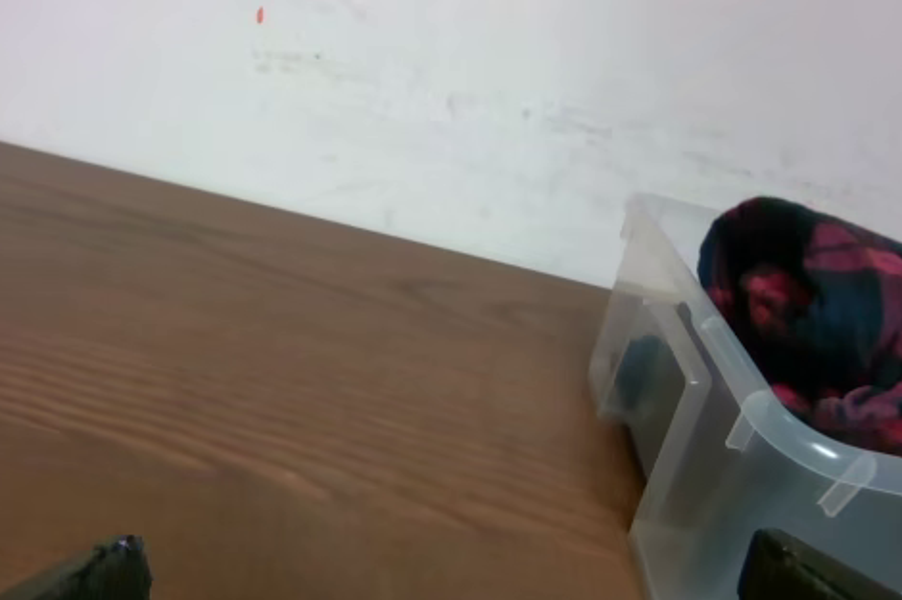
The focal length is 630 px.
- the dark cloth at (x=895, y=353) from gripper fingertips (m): 0.228
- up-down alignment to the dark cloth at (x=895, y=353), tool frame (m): 0.034 down
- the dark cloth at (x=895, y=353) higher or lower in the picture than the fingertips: higher
